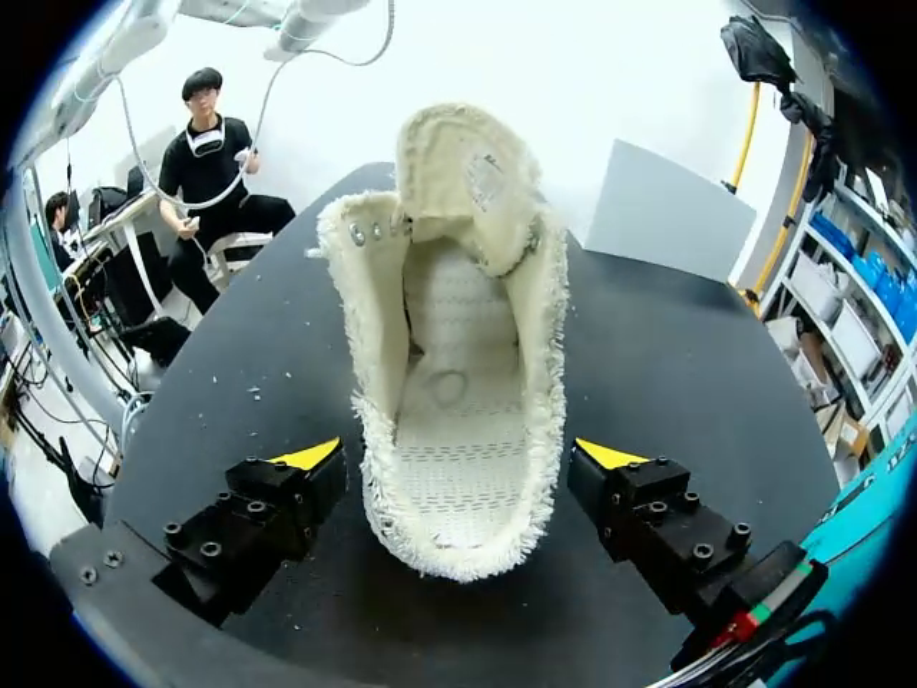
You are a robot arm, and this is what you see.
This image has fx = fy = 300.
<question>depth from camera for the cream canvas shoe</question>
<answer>14.1 cm</answer>
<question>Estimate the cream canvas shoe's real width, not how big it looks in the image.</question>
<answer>7.6 cm</answer>
